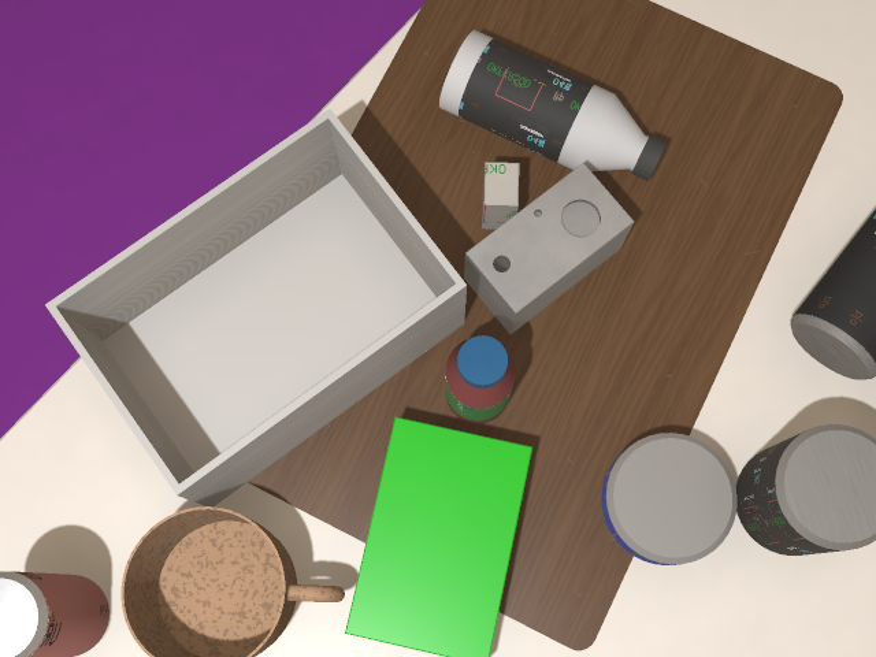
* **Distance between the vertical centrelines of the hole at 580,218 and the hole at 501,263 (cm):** 6
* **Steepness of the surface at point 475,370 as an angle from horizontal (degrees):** 0
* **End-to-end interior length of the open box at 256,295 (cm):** 20
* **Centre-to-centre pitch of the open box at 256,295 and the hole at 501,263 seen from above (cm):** 16
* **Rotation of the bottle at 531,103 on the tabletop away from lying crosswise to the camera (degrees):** 27
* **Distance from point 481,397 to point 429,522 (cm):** 9
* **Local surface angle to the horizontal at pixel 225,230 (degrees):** 90
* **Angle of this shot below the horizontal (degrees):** 77
